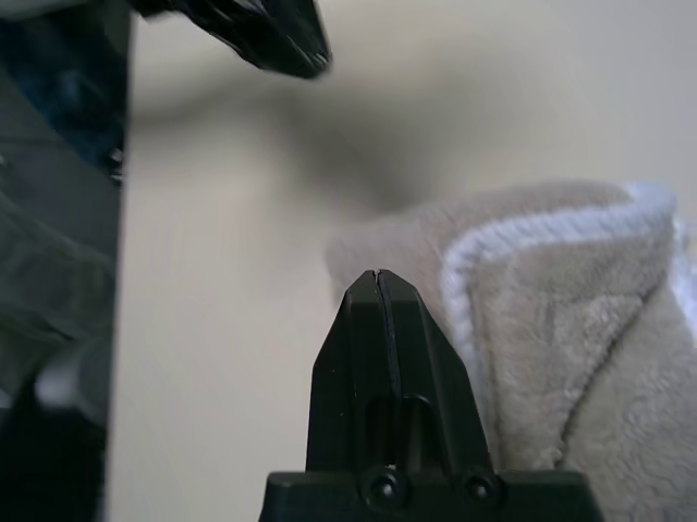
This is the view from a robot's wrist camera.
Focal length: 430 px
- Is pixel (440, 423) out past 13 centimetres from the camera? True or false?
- false
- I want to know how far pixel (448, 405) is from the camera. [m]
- I'd say 0.077 metres.
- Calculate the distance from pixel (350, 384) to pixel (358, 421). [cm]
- approx 0.9 centimetres
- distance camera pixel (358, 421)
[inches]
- The camera is 2.9 inches from pixel (358, 421).
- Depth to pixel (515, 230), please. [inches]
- The depth is 5.5 inches.
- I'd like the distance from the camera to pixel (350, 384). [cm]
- Approximately 8.1 centimetres.
